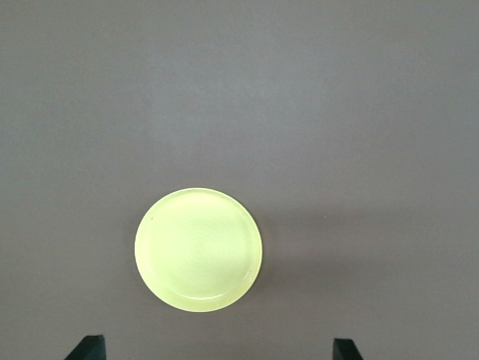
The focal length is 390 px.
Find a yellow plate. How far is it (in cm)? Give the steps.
Pixel: (198, 241)
Edges: (135, 250), (261, 250)
Size in pixels = 261 - 135 = 126 px
True size ≈ 18.5 cm
Depth = focal length · true size / size in pixels = 390 · 18.5 / 126 = 57.3 cm
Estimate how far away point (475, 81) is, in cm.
54.1
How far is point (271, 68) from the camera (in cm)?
54.2
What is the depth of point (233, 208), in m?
0.56
